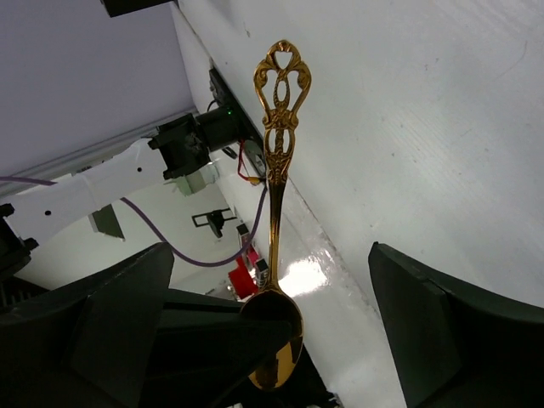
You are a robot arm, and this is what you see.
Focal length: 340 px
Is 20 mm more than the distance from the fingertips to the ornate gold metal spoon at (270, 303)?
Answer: no
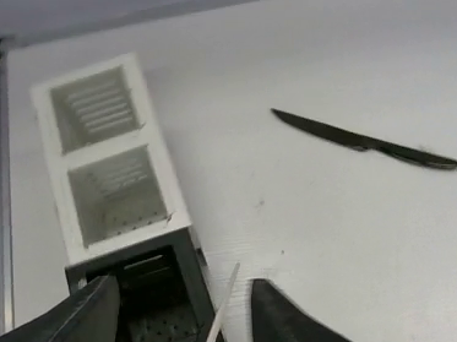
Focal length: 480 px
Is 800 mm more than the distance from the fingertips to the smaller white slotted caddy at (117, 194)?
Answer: yes
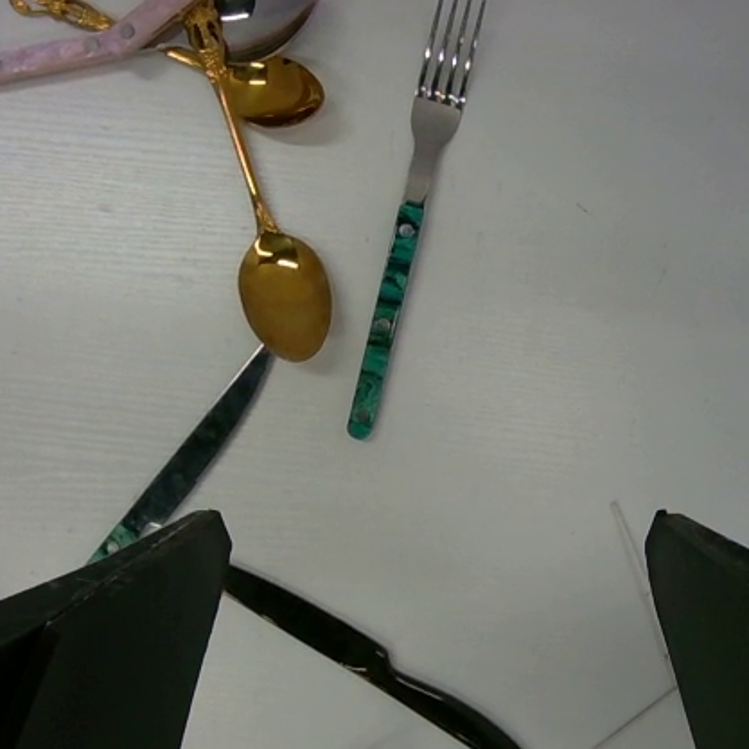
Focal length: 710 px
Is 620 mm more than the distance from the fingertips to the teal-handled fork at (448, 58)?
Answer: yes
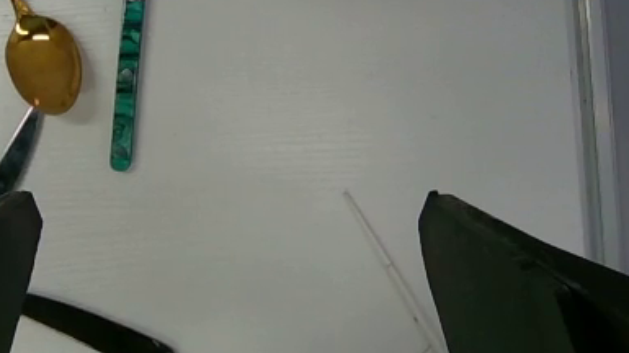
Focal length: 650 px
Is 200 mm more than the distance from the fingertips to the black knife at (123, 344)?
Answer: no
